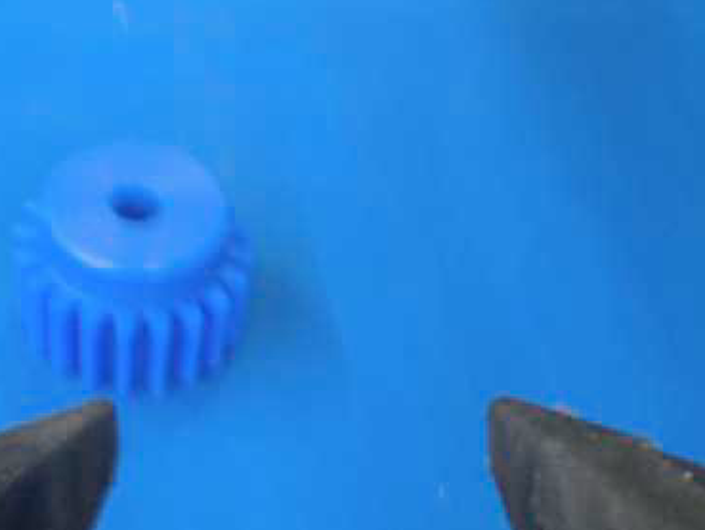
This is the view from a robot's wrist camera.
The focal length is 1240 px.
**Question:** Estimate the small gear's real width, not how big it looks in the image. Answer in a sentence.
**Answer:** The real-world width of the small gear is close to 6.2cm.

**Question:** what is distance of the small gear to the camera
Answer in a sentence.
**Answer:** The camera sees the small gear at a depth of 31.2cm.

